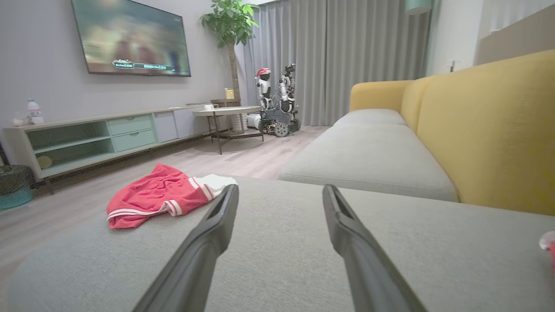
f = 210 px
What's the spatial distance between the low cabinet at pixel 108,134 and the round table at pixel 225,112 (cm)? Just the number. 105.8
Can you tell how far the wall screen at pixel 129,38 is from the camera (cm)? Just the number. 208.9
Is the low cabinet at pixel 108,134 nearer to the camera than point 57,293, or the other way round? point 57,293
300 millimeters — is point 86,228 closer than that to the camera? Nope
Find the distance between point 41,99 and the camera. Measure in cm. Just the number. 157.6
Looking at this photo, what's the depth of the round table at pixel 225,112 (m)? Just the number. 2.248
